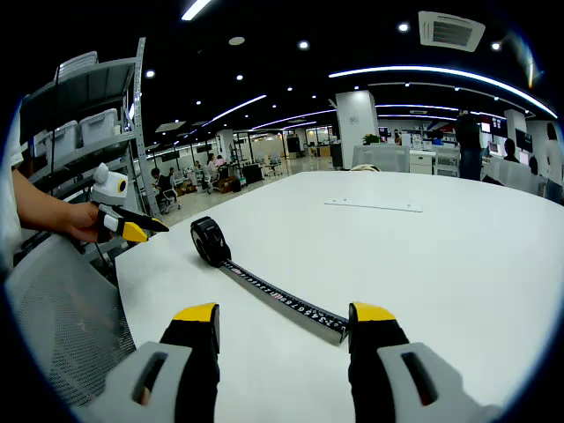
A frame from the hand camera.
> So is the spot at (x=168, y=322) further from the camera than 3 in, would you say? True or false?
true
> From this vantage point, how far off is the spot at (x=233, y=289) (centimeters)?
About 26.5 cm.
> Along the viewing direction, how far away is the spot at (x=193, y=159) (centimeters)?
I'd estimate 531.5 cm.
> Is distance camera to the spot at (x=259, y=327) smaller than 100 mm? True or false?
false
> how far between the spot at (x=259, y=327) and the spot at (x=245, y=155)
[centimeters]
Close to 589.5 cm.
